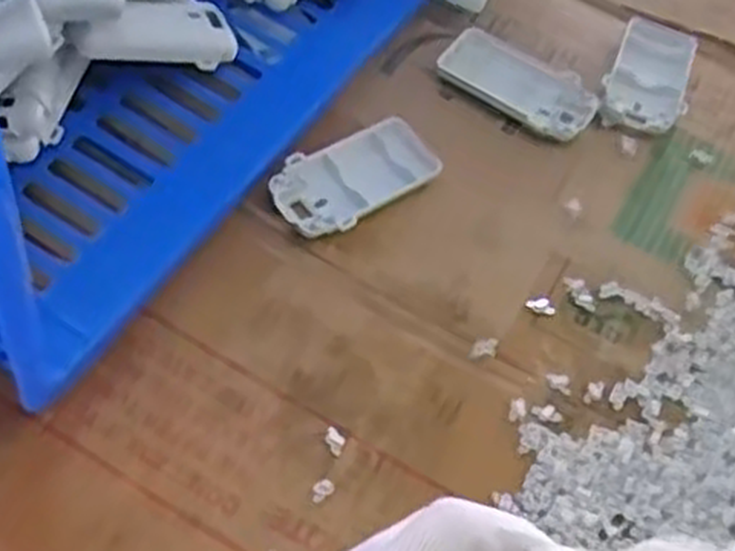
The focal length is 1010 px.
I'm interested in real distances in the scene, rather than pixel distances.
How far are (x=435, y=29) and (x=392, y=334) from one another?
21.4cm

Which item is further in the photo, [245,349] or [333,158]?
[333,158]

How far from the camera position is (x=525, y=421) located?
0.500 m

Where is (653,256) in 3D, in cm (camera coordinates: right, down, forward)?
(15.7, -1.1, 56.2)

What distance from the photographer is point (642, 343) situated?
532 mm

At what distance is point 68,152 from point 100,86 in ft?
0.138

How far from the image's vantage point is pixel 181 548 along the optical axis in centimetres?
45.3

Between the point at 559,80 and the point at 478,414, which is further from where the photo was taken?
the point at 559,80

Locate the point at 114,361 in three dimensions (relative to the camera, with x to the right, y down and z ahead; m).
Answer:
(-0.122, 0.042, 0.483)

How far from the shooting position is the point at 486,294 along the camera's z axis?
1.760ft

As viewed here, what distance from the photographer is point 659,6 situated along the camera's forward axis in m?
0.681

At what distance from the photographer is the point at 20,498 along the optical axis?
0.449 metres

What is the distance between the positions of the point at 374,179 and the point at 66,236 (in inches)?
6.60

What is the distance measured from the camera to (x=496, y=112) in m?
0.606

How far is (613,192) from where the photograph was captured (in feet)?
1.921

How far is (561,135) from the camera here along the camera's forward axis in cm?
59.6

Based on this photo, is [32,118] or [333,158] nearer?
[32,118]

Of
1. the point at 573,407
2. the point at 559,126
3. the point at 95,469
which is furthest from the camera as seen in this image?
the point at 559,126

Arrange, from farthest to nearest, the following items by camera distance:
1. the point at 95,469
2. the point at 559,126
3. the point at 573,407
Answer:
the point at 559,126, the point at 573,407, the point at 95,469

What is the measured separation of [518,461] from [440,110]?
0.220 meters

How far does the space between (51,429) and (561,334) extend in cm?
25.8

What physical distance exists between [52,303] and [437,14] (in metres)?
0.308

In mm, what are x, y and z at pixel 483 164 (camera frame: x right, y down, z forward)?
(67, -64, 586)
